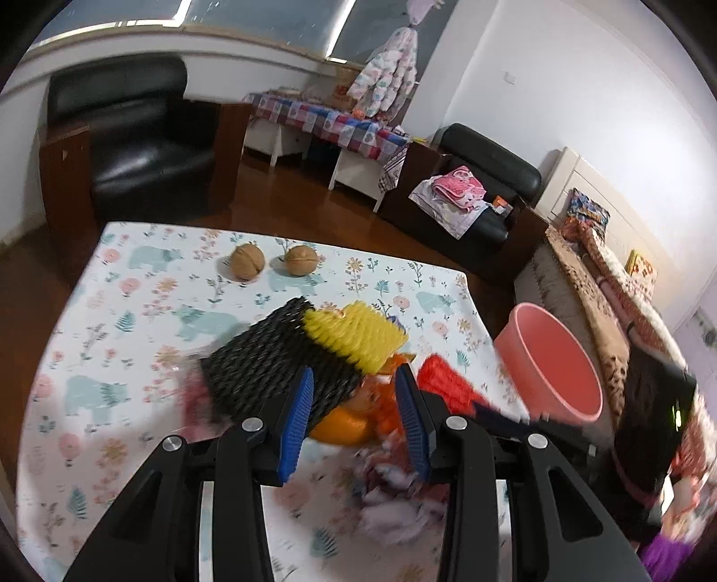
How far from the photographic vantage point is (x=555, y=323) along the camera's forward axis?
0.401 meters

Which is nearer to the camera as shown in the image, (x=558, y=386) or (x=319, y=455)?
(x=319, y=455)

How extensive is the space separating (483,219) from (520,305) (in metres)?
1.210

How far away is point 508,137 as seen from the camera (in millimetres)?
1580

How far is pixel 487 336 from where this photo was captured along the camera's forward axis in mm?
333

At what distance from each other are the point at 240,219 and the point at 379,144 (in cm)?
90.2

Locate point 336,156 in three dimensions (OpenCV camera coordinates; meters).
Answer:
(-0.158, -1.205, 2.025)

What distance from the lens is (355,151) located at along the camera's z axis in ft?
4.935

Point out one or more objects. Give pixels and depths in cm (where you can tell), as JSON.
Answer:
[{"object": "orange peel", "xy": [345, 428], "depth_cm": 18.2}, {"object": "black net", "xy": [274, 358]}]

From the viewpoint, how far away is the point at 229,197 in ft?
3.832

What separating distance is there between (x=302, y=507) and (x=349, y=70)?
83.97 inches

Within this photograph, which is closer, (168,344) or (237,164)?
(168,344)

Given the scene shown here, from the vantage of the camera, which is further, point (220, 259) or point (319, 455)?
point (220, 259)

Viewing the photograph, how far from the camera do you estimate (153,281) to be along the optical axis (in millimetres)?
224

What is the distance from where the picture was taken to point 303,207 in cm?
149.6

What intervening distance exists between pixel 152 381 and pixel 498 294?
66.03 inches

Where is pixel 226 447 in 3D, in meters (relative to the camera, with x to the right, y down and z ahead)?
(-0.036, 0.040, 0.063)

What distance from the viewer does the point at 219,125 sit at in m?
0.819
